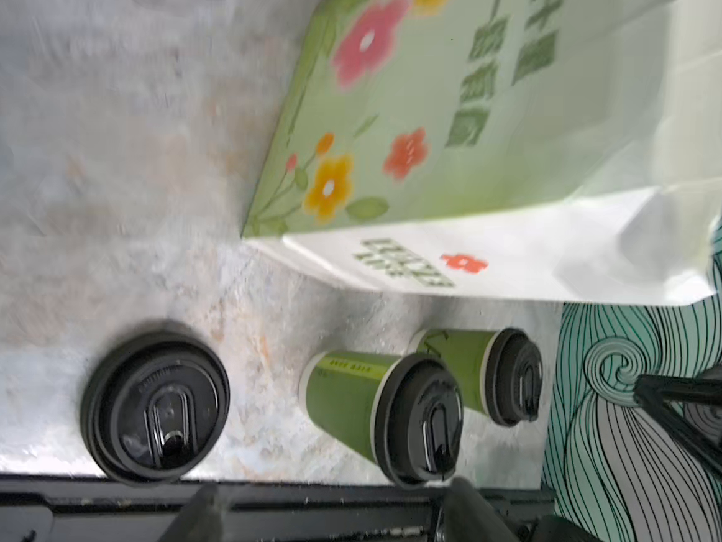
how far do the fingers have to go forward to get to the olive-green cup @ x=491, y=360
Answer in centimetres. Roughly 24.2 cm.
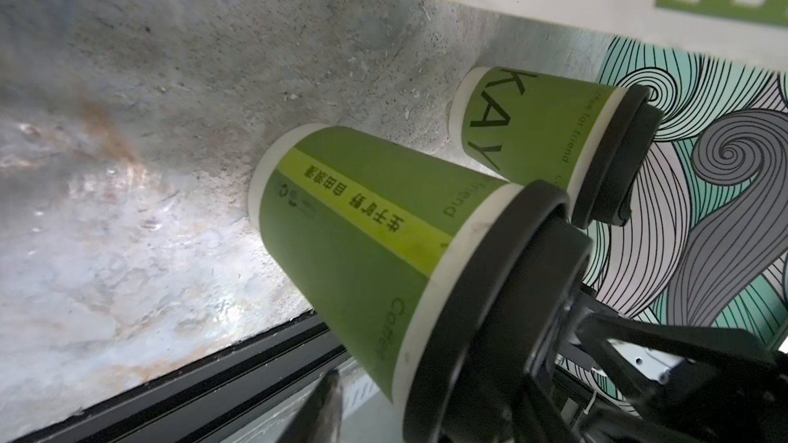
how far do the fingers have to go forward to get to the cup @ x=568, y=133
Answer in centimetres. Roughly 13.6 cm.
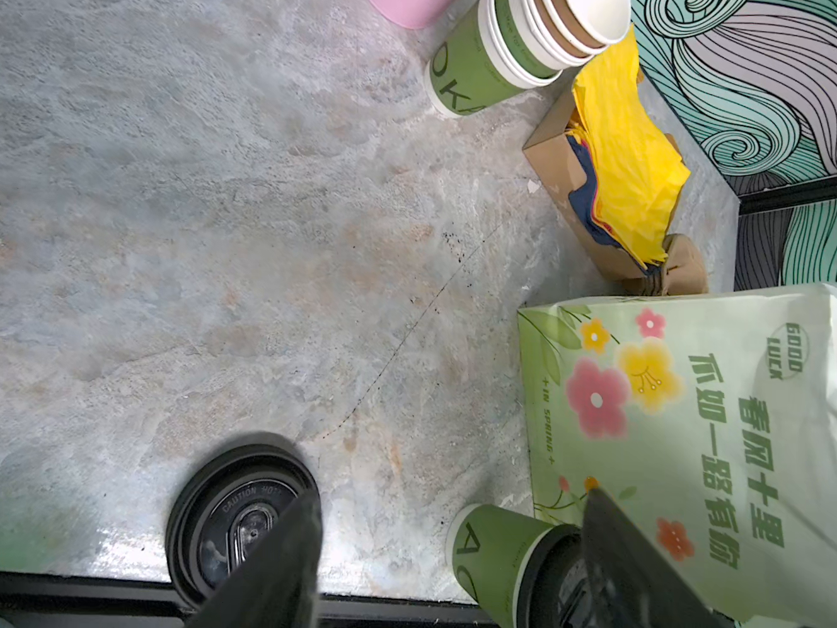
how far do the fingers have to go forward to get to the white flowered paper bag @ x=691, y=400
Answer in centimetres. Roughly 17.3 cm.
